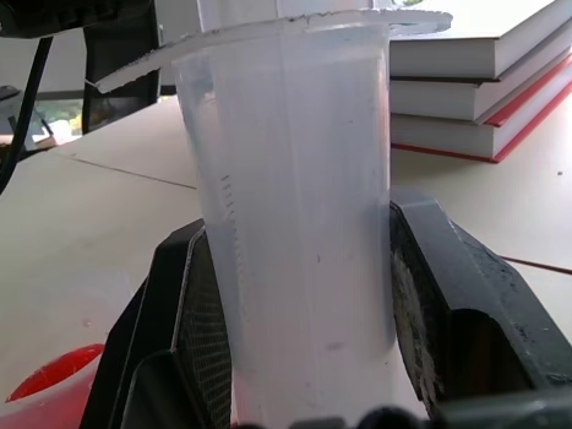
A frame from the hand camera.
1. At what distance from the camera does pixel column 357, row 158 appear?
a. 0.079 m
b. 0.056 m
a
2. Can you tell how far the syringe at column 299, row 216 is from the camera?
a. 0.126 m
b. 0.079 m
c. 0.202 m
b
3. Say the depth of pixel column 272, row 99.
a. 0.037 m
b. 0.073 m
b
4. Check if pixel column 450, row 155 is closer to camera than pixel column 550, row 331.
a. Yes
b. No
b
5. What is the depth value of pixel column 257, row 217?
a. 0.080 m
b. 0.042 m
a
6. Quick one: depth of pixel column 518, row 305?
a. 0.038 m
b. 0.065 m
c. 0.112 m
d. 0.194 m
b
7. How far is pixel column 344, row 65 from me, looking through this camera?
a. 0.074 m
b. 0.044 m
a
